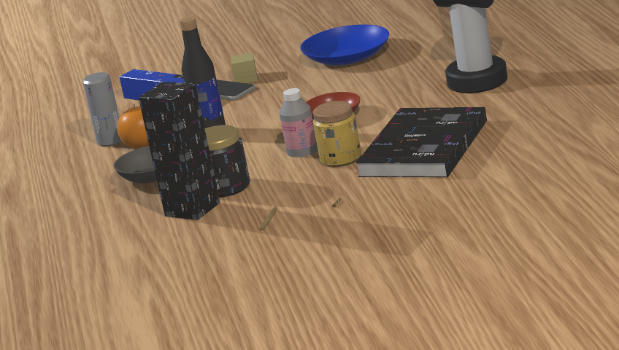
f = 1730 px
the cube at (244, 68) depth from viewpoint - 3.5 m
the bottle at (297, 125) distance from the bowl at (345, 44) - 0.6 m
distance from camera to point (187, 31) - 3.2 m
